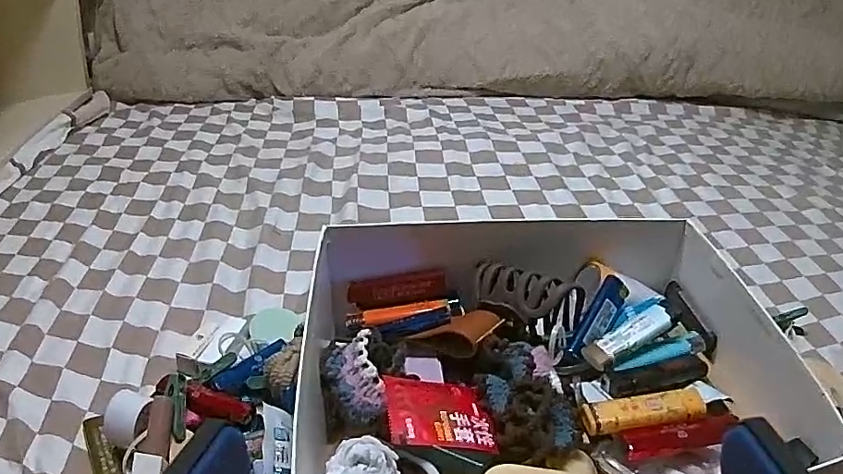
Q1. How wide is the red packet where the fingers would close on it?
A1. 6.3 centimeters

Q2. Quick one: depth of the beige duvet?
A2. 90.5 centimeters

